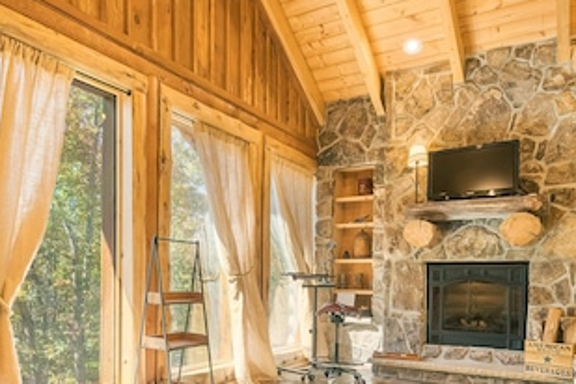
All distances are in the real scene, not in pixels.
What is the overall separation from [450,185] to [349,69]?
1713 millimetres

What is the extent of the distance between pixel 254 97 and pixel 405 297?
2.58m

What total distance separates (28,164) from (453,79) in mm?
4313

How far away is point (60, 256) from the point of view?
3.06m

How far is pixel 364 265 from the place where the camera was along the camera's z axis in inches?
243

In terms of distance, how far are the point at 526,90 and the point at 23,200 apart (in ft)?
15.3

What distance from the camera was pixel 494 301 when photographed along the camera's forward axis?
516 cm

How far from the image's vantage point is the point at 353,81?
6.04 meters

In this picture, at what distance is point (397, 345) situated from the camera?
531 centimetres

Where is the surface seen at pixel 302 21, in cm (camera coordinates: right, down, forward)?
(11, -171, 559)

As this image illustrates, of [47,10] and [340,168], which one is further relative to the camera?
[340,168]

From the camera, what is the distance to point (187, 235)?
4271 millimetres

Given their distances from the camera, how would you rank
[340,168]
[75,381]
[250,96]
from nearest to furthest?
[75,381]
[250,96]
[340,168]

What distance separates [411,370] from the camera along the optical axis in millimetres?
4996

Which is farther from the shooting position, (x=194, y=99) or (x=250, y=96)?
(x=250, y=96)

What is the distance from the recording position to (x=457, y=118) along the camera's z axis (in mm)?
5549

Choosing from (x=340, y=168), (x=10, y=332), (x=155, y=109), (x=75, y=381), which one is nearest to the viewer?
(x=10, y=332)

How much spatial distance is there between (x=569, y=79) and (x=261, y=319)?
3598 millimetres

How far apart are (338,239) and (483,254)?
1661mm

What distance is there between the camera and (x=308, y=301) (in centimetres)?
571

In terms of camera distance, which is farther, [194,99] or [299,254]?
[299,254]

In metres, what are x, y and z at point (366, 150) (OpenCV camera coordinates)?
(0.85, -0.43, 6.04)

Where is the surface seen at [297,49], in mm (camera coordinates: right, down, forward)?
(54, -1488, 5800)
